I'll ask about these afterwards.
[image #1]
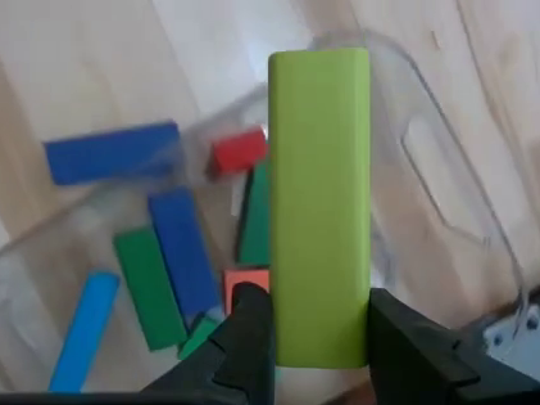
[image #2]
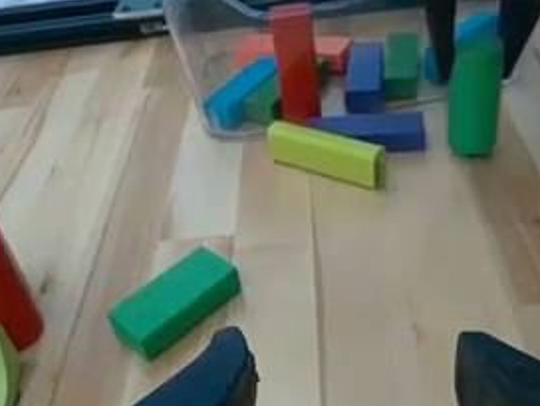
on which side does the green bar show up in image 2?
right
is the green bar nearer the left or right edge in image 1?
left
